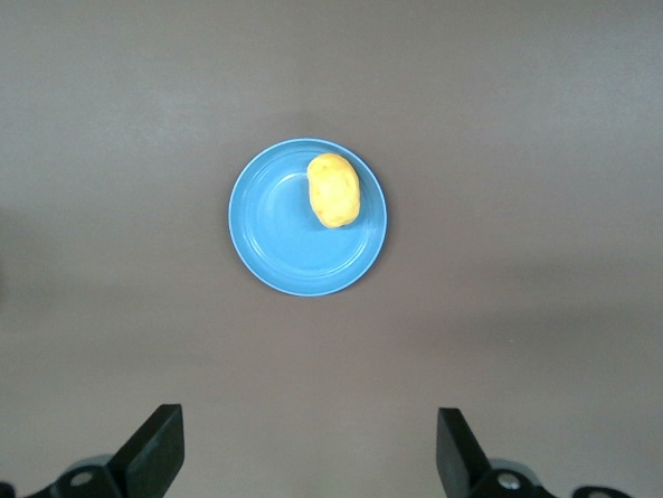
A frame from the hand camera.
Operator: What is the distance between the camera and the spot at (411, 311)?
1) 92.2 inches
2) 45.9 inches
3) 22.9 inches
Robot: 3) 22.9 inches
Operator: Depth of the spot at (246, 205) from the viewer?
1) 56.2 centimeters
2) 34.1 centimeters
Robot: 1) 56.2 centimeters
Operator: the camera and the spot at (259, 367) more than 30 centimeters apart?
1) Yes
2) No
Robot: 1) Yes
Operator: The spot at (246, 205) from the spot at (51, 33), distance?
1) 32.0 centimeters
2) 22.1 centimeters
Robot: 1) 32.0 centimeters
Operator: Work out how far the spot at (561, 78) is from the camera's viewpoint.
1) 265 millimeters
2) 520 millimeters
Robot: 2) 520 millimeters
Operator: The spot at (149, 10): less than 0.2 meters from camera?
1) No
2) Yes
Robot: 1) No
